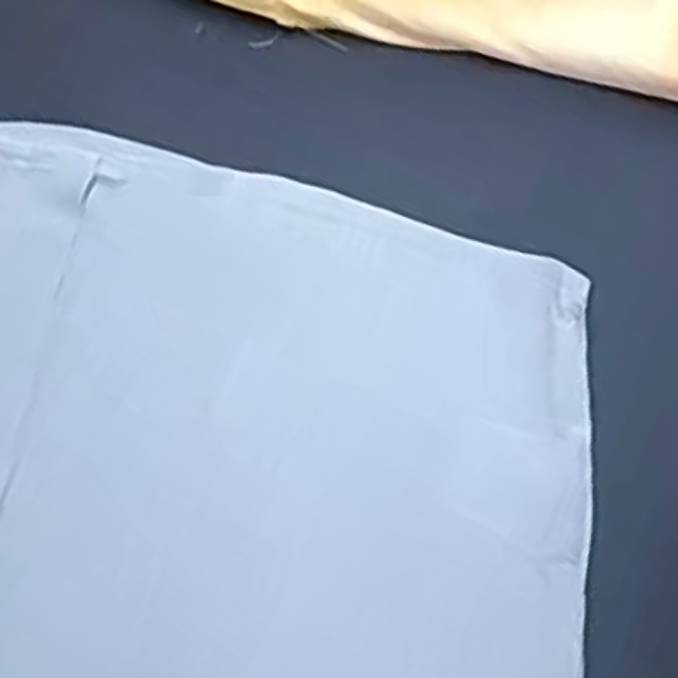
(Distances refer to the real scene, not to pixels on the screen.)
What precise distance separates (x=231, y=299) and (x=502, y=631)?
172 millimetres

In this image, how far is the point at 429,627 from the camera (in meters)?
0.417

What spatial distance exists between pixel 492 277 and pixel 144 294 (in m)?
0.147

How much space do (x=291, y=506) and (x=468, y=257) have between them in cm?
12.4

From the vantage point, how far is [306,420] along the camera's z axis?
1.438 ft

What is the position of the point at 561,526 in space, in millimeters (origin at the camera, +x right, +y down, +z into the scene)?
(85, 71, 410)

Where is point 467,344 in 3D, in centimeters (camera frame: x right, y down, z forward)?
(5.2, 0.2, 43.2)

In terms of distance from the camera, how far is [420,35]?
18.67 inches

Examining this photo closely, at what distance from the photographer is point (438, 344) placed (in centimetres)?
43.5

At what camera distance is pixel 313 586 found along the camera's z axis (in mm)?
428

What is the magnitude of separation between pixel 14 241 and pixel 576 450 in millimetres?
253

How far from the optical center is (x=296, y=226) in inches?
18.08

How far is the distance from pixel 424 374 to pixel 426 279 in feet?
0.133

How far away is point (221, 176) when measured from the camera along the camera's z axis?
1.540ft

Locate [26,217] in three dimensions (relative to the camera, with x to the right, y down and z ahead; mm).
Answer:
(-135, -53, 474)

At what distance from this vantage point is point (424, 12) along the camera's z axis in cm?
46.6

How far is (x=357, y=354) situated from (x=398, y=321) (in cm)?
2.1

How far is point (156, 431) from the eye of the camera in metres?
0.445
